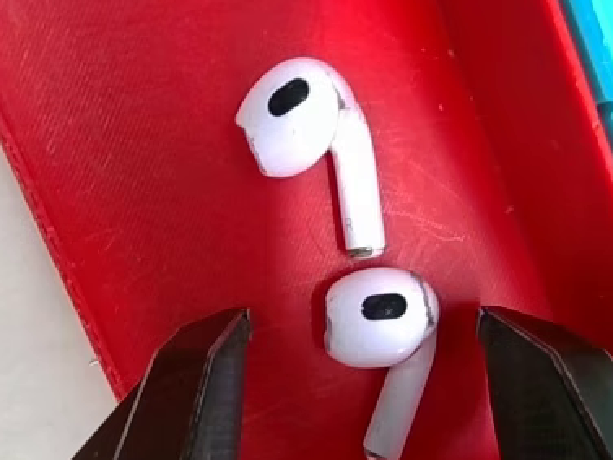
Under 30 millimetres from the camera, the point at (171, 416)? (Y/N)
N
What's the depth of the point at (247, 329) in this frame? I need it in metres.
Roughly 0.089 metres from the viewpoint.
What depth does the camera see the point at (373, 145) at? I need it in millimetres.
108 millimetres from the camera.
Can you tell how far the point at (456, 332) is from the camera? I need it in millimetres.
It's 108 millimetres away.
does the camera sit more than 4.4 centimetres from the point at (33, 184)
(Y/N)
Y
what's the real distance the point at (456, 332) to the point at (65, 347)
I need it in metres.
The distance is about 0.065 metres.
